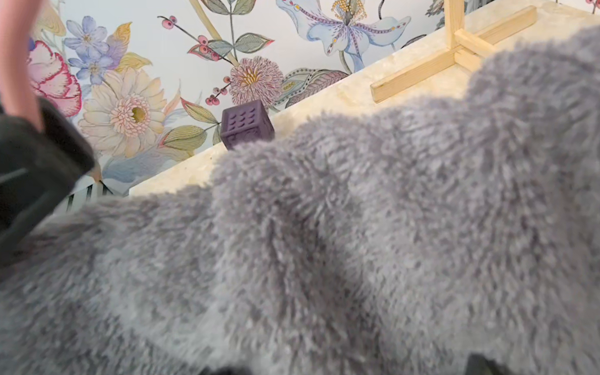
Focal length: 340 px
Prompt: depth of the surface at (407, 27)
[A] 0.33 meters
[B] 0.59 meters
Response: B

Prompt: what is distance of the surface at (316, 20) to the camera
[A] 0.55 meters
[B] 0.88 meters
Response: A

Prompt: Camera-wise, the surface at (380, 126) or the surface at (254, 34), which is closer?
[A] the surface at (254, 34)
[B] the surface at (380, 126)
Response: B

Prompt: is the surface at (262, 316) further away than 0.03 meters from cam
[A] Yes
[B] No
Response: A

